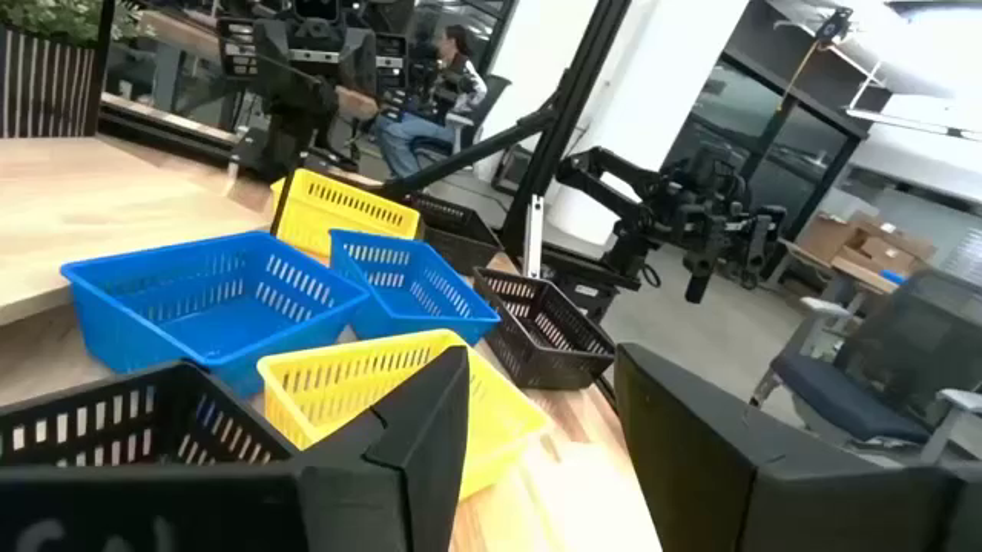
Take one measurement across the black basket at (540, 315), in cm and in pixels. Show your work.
Real size ≈ 17.3 cm
Opposite edges: (474, 272), (588, 386)
Apparent size = sqrt((588 - 474)^2 + (386 - 272)^2) = 161 px
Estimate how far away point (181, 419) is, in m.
0.258
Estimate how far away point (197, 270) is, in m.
0.361
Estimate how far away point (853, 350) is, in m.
2.296
